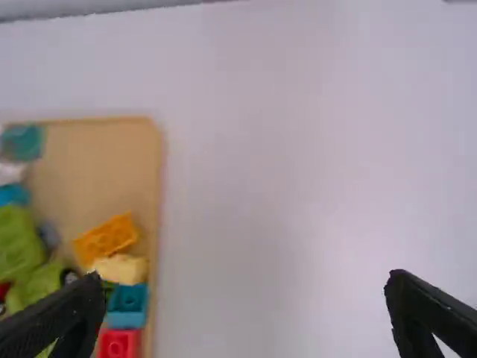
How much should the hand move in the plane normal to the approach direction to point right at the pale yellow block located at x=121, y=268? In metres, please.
left by 0.120 metres, then down by 0.125 metres
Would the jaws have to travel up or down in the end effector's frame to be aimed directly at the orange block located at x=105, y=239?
down
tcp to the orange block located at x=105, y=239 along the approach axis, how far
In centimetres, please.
~17.0 centimetres
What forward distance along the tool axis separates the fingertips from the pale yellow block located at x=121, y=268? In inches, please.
~5.7 inches
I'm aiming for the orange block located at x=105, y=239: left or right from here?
left
